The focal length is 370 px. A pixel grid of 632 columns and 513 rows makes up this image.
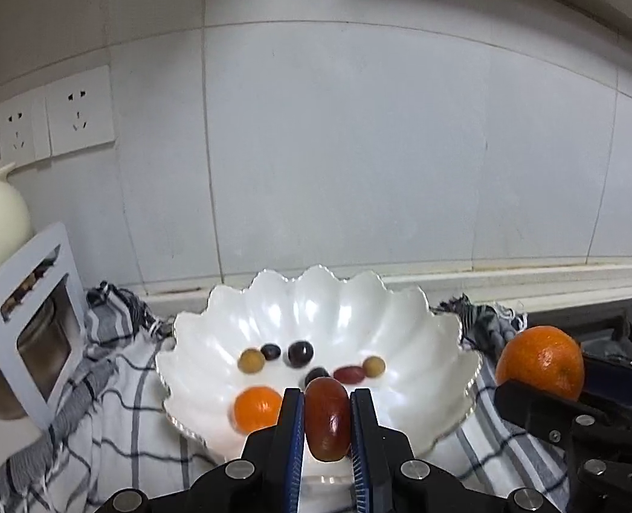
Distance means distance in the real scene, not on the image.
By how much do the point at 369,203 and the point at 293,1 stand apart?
25.6 cm

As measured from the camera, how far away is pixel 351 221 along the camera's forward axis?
1.471 feet

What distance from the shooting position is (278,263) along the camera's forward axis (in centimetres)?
45.9

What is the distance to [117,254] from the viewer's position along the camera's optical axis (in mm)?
420

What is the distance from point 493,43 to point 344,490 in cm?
50.8

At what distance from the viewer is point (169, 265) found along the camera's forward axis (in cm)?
43.8

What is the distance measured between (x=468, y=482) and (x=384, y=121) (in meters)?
0.38

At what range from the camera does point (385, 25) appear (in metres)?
0.35

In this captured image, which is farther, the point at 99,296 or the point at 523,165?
the point at 523,165

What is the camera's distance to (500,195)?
1.500 ft

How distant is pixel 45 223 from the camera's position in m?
0.38

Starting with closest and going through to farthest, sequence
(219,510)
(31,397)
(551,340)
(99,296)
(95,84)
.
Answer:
1. (219,510)
2. (551,340)
3. (31,397)
4. (95,84)
5. (99,296)

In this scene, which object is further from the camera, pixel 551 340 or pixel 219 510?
pixel 551 340

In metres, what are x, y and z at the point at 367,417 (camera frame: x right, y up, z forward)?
(0.014, -0.045, 0.097)

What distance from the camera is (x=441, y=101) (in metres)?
0.40

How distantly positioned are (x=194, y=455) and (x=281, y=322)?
0.18 m

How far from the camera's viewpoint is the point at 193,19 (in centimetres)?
32.3

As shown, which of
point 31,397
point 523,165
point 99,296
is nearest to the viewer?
point 31,397

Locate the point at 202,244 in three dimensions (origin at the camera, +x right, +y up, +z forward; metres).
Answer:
(-0.137, 0.016, 0.434)

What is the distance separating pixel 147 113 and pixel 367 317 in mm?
342

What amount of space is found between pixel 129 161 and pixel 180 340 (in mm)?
213

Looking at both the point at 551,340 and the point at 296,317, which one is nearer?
the point at 551,340

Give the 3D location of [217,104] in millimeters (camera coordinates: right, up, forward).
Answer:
(-106, 167, 369)
